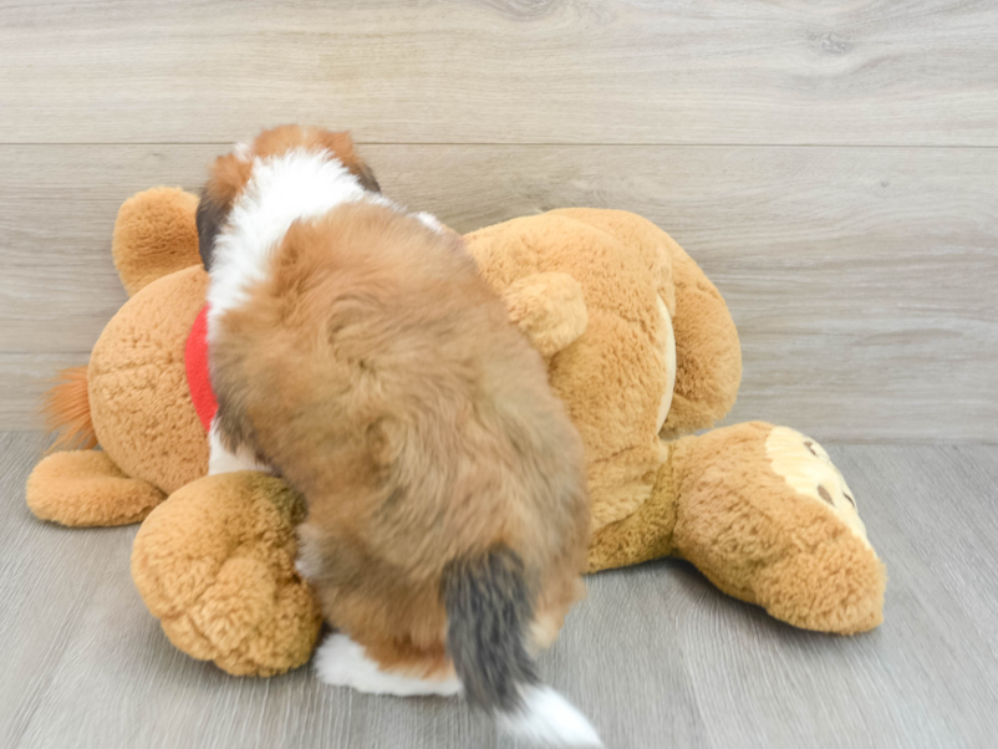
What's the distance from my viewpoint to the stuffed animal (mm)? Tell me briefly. Its depth is about 497 mm.
